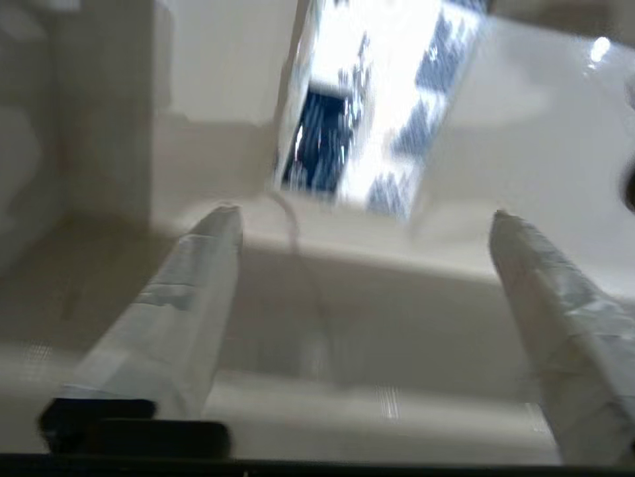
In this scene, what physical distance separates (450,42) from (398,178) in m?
0.088

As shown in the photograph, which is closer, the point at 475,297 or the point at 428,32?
the point at 428,32

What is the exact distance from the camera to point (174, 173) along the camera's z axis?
32.7cm

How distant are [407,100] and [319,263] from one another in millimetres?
146

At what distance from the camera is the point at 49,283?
26.8cm

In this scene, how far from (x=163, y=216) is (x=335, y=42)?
0.604ft

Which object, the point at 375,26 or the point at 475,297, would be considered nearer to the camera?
the point at 375,26

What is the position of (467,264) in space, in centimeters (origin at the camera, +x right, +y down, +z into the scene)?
(12.7, 2.2, 35.9)

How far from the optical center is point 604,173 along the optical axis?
1.072 feet

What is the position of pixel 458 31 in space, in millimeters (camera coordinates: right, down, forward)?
(85, -124, 255)

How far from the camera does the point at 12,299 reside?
0.818 ft

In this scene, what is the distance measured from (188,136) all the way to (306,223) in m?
0.110

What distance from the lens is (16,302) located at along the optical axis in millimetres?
250

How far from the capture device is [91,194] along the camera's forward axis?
331 mm

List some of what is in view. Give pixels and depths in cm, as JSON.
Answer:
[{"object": "pack", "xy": [368, 113], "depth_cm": 27.3}]

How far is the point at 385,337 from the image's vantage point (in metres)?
0.307

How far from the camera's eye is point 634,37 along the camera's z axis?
286 mm
